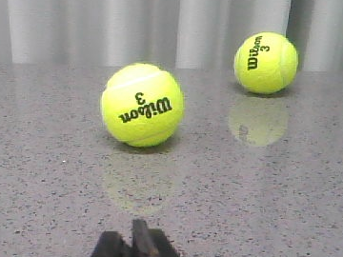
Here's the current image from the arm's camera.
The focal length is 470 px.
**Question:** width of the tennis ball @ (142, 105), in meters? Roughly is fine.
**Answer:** 0.07

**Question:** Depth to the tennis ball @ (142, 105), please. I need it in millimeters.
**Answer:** 360

